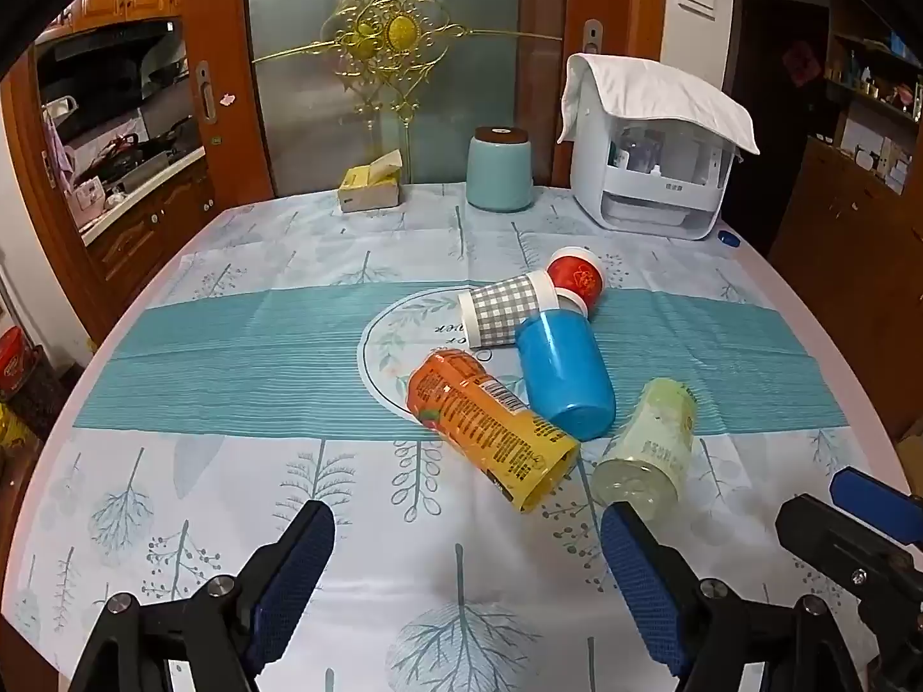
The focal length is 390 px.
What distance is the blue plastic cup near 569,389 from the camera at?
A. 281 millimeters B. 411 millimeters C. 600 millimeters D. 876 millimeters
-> A
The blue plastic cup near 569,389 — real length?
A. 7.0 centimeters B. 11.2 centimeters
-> B
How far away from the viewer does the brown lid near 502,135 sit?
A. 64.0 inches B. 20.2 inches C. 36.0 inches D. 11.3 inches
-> B
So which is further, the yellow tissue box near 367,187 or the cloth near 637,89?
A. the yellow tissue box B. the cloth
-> A
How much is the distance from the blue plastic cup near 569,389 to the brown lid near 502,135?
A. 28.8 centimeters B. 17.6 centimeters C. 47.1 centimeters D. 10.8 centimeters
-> C
